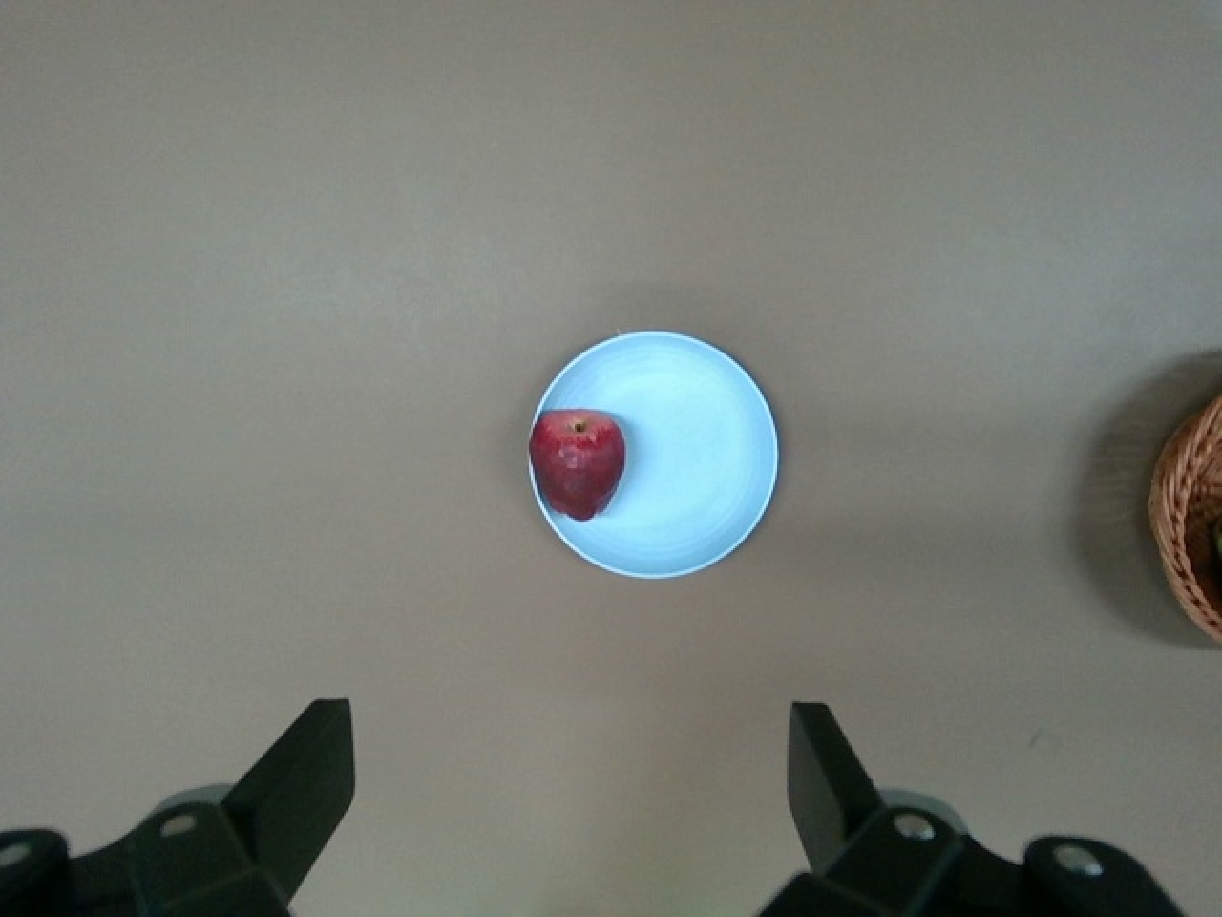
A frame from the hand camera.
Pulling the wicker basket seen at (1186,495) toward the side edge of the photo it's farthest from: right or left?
Left

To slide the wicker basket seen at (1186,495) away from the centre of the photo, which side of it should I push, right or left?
Left

